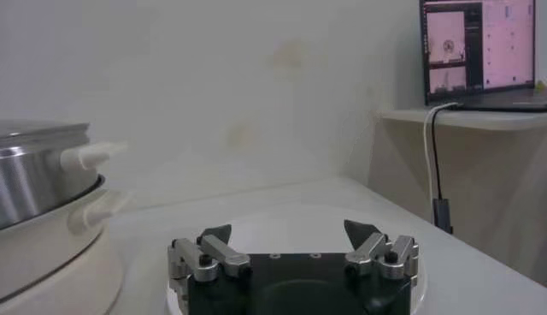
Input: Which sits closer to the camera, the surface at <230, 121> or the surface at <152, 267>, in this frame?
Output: The surface at <152, 267>.
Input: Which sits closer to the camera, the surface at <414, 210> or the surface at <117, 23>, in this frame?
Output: The surface at <117, 23>.
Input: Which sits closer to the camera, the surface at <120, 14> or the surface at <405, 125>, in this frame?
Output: The surface at <120, 14>.
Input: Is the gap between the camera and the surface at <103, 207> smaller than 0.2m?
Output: No.
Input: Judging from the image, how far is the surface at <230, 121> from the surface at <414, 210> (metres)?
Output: ~0.610m.
